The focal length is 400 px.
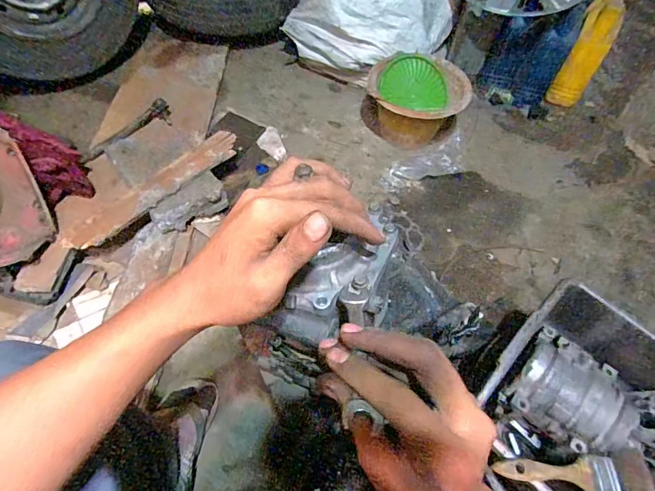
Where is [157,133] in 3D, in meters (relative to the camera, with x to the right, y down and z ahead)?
(-0.432, -0.285, 1.022)

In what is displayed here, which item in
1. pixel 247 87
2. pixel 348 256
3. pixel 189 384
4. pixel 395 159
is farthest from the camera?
pixel 247 87

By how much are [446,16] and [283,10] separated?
19.74 inches

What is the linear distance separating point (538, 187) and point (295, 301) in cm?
97.1

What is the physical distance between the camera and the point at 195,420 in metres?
0.70

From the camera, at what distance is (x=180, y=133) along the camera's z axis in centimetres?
103.8

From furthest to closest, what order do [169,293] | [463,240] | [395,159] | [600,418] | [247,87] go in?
[247,87], [395,159], [463,240], [600,418], [169,293]

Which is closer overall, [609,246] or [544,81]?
[609,246]

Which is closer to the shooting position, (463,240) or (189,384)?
(189,384)

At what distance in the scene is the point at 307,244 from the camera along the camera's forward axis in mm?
227

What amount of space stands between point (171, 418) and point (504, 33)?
124.5 centimetres

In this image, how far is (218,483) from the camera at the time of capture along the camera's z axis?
680 mm

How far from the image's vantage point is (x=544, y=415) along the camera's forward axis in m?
0.53

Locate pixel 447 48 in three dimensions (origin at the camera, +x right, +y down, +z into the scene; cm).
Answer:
(36.0, -59.2, 121.3)

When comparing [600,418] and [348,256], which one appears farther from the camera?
[600,418]

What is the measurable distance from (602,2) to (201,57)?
1109 millimetres

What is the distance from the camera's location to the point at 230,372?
78.5cm

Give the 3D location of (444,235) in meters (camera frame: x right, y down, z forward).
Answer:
(0.277, -0.023, 0.952)

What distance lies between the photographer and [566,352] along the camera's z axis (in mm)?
557

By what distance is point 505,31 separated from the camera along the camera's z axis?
1.12 metres

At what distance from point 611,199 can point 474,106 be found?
1.504ft

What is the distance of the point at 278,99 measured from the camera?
1.19 m

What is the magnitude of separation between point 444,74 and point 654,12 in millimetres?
776
